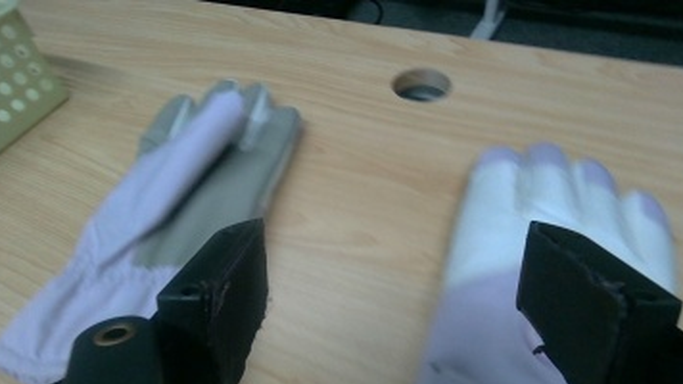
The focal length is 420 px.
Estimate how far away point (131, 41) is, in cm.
44.1
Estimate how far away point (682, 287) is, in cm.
22.3
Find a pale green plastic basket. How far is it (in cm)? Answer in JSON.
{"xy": [6, 91], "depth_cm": 33.2}
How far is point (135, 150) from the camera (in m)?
0.331
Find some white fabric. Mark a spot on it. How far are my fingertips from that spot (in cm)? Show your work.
Where the fingertips would meet: pixel (385, 254), depth ≈ 11.2 cm
White fabric: pixel (102, 288), depth ≈ 21.7 cm
Forward = object depth - fingertip depth = 21.7 - 11.2 = 10.5 cm
Right of the fingertips ≈ -13.9 cm
Down from the fingertips ≈ 2.4 cm
Distance = √(forward² + right² + down²) = √(10.5² + (-13.9)² + 2.4²) = 17.6 cm
